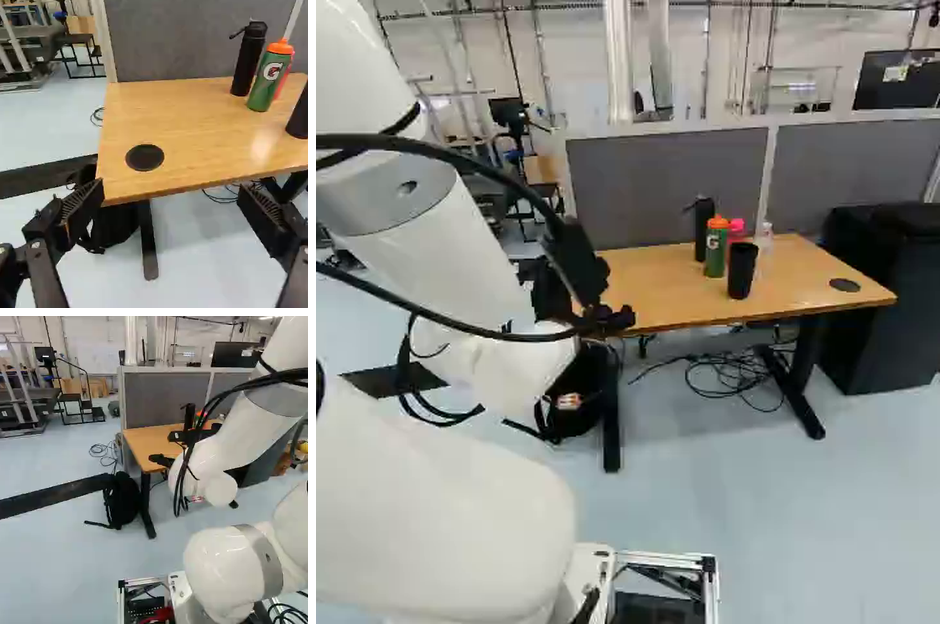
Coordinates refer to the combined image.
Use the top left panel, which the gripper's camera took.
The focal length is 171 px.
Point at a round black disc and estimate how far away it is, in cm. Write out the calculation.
Pixel: (144, 156)
Edge pixels: (125, 158), (163, 158)
Size in pixels = 163 − 125 = 38 px
Physical size ≈ 9.3 cm
Depth = focal length × physical size / size in pixels = 171 × 9.3 / 38 = 41.9 cm
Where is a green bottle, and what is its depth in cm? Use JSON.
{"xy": [265, 83], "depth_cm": 54.6}
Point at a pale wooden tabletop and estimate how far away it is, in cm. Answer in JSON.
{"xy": [185, 126], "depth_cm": 52.7}
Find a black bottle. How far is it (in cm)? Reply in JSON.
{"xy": [249, 61], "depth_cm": 61.8}
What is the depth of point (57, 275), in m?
0.088
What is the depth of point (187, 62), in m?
0.819
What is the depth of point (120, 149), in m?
0.436
